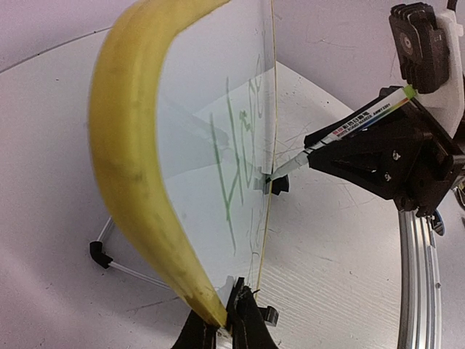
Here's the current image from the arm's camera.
* **the marker distance to camera (centimeters):** 13.9
* **the marker left/right from fingers (centimeters; positive means right):** 12.1
